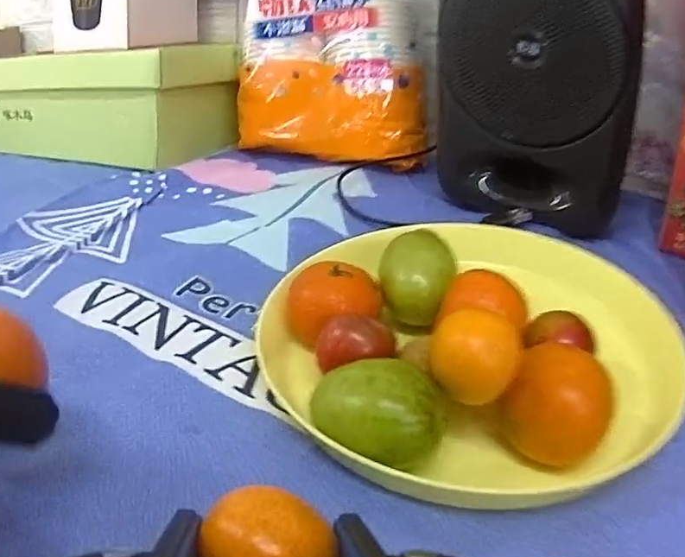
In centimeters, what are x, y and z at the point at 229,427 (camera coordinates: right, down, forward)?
(-4.2, 5.5, 23.3)

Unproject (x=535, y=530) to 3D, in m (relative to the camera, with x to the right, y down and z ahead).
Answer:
(0.065, 0.079, 0.191)

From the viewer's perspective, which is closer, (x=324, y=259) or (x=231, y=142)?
(x=324, y=259)

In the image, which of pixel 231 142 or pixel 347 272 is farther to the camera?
pixel 231 142

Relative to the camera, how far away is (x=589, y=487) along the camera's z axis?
191 millimetres

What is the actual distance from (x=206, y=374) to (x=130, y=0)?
37.6cm

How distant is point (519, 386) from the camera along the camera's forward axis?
0.705 feet

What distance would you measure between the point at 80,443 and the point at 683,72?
0.471 meters

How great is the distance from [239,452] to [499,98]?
10.47 inches

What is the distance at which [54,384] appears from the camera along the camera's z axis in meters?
0.244

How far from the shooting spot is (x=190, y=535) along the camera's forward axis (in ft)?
0.372

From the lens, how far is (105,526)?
18.5 cm

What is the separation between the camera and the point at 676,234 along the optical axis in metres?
0.360

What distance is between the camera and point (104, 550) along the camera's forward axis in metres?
0.176

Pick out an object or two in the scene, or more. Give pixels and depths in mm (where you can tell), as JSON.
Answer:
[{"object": "cable", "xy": [341, 187]}, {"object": "plate", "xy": [651, 435], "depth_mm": 210}]

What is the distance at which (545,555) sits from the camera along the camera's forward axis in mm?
182

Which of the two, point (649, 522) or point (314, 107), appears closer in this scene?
point (649, 522)

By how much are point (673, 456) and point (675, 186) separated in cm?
19.7
